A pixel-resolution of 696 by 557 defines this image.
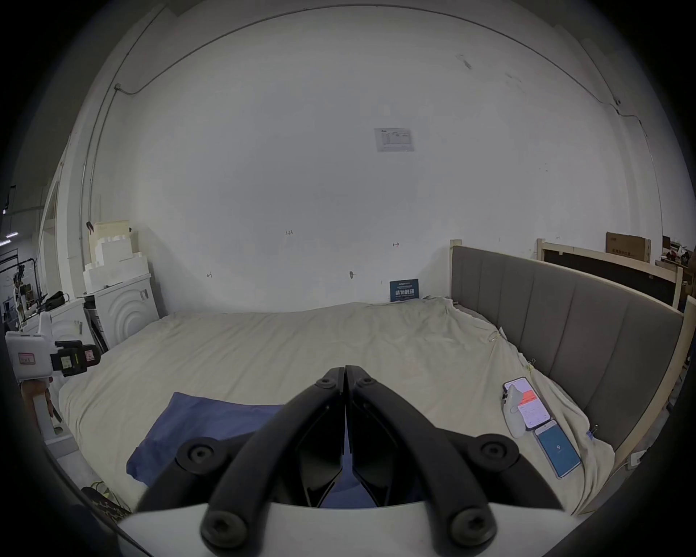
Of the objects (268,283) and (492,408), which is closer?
(492,408)

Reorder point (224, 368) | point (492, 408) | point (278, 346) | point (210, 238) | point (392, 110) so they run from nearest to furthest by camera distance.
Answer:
1. point (492, 408)
2. point (224, 368)
3. point (278, 346)
4. point (392, 110)
5. point (210, 238)

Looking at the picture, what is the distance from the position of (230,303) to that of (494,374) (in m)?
1.486

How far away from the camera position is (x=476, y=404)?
0.378m

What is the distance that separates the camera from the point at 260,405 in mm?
456

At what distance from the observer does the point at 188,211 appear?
3.735 ft

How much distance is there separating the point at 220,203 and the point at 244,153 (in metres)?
0.360

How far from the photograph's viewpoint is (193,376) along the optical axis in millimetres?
548

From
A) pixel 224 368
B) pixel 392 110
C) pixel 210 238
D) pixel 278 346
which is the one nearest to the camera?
pixel 224 368

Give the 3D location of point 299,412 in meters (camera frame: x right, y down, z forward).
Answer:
(-0.018, 0.049, 0.063)

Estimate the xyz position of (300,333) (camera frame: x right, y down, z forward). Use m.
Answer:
(-0.215, 0.244, 0.882)

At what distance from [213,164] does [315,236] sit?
2.985 feet

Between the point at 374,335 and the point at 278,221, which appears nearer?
the point at 374,335

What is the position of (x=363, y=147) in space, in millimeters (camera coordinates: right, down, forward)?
(87, -768, 1044)

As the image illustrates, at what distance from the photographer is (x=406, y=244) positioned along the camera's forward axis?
1.164 meters

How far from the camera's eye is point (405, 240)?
45.63 inches

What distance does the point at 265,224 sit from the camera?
3.798ft

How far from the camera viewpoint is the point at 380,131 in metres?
1.016

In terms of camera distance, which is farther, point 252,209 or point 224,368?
point 252,209

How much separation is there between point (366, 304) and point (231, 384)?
824 millimetres

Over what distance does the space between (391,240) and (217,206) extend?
114.3cm

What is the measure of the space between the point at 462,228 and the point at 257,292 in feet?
4.462

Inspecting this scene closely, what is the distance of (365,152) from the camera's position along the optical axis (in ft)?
3.447
